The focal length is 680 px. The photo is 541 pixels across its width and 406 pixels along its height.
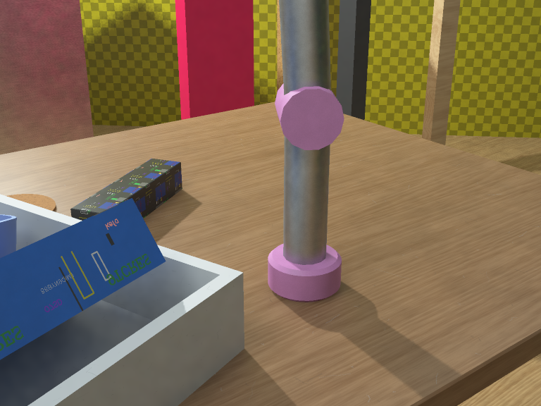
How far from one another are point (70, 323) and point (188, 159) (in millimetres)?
467

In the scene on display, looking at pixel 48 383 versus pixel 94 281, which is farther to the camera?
pixel 48 383

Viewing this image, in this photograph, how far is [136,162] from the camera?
1.037 metres

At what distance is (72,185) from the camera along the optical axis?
0.947 m

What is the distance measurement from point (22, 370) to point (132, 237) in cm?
15.1

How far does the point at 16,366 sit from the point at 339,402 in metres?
0.267

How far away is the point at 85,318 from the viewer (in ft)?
2.064

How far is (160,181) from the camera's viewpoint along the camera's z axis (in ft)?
2.863

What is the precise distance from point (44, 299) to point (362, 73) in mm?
2544

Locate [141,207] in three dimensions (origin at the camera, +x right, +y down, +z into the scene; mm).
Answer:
(-159, 6, 835)

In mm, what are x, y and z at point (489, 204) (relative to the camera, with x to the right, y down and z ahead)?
(287, 1, 888)

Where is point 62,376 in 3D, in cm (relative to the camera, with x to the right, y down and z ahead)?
(-16.9, 14.1, 54.9)

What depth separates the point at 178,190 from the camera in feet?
3.031

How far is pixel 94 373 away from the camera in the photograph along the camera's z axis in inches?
17.20

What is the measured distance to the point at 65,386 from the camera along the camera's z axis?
16.74 inches

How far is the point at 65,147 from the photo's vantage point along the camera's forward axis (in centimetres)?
110.4

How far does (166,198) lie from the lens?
894mm

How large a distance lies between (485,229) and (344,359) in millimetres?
326

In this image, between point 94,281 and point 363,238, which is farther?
point 363,238

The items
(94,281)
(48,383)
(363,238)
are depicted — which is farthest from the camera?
(363,238)

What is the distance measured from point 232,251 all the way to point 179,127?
1.649ft

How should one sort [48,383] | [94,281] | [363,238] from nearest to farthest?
[94,281], [48,383], [363,238]
